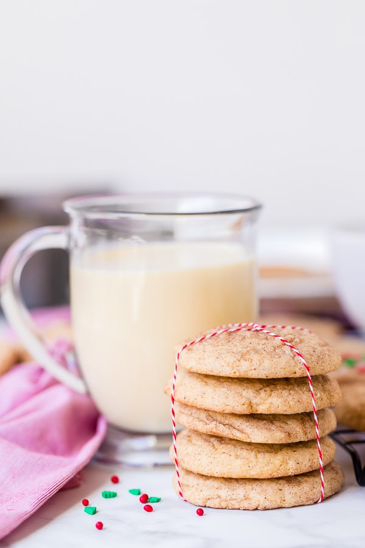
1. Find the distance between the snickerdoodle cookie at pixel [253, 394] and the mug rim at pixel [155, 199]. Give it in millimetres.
162 mm
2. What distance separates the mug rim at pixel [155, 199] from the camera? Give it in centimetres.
50.7 cm
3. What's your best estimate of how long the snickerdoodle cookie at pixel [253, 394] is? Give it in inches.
2.6 in
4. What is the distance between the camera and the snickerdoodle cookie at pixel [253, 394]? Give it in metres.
0.374 m
